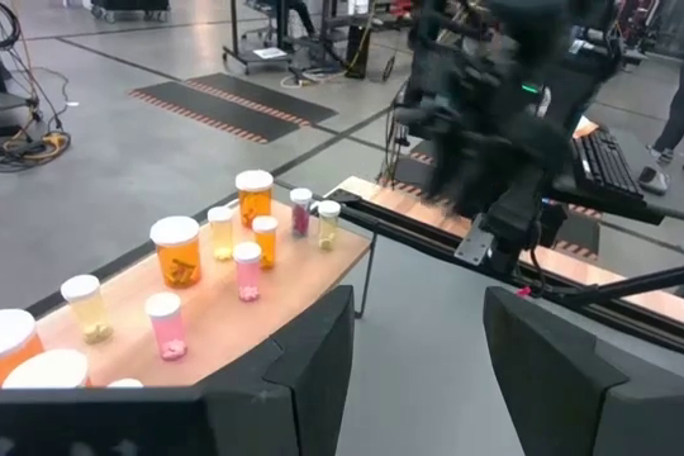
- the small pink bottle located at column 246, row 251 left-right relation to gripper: left
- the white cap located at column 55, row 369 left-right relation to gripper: left
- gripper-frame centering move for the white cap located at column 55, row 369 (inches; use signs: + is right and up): -9, -5
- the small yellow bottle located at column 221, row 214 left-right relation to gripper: left
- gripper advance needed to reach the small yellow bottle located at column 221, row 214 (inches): 13
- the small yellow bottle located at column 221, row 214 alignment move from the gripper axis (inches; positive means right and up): -8, -3
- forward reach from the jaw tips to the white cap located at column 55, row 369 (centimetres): 13
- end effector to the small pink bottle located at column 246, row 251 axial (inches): 11
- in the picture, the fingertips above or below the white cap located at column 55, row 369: above
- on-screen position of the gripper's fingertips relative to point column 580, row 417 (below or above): above
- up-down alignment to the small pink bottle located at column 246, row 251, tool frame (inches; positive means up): -4
